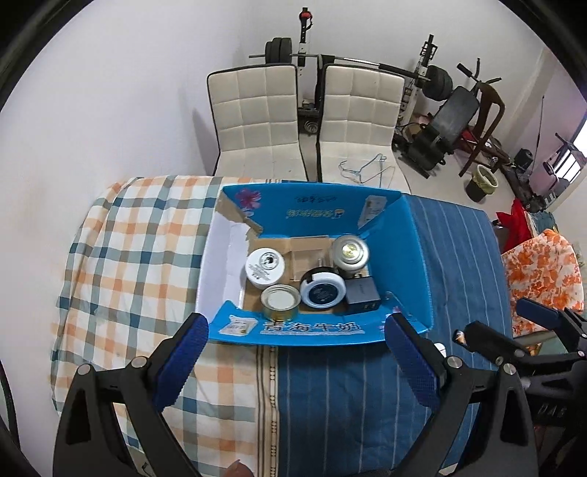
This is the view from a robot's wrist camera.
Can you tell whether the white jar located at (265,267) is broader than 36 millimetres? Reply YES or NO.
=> YES
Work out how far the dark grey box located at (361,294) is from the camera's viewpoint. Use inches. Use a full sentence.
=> Measured from the camera, the dark grey box located at (361,294) is 14.2 inches away.
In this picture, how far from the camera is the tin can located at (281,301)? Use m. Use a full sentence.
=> The camera sees the tin can located at (281,301) at a depth of 0.358 metres.
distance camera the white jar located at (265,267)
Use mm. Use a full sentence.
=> Seen from the camera, the white jar located at (265,267) lies at a depth of 383 millimetres.
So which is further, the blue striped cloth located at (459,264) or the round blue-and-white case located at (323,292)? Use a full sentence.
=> Between the blue striped cloth located at (459,264) and the round blue-and-white case located at (323,292), the more distant from the lens is the blue striped cloth.
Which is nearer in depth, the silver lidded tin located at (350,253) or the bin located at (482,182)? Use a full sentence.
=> Of the silver lidded tin located at (350,253) and the bin located at (482,182), the shallower in depth is the silver lidded tin.
